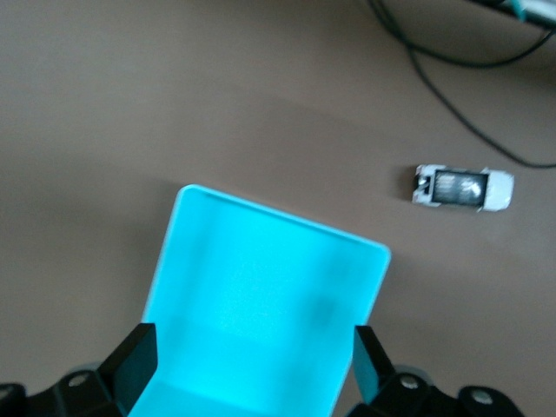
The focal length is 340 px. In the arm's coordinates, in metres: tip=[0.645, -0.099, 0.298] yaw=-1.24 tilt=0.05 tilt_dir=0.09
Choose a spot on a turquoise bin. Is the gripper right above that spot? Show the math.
Turquoise bin: at (261, 290)
Going straight down, the gripper lands at: (267, 239)
Offset right in the image ≈ -0.010 m
Offset up in the image ≈ -0.072 m
Image right, in the arm's axes = (cos(yaw), sin(yaw)) = (cos(-1.24), sin(-1.24)) = (0.325, -0.946)
Image up, in the arm's axes = (-sin(yaw), cos(yaw)) = (0.946, 0.325)
Move = offset right × image right + offset up × image up = -0.010 × (0.325, -0.946) + (-0.072) × (0.946, 0.325) = (-0.071, -0.014) m
New position = tip + move = (0.645, -0.099) + (-0.071, -0.014) = (0.574, -0.113) m
Distance to move = √((-0.071)² + (-0.014)²) = 0.072 m
Lined up (within 0.02 m)? 0.072 ≥ 0.02, so no
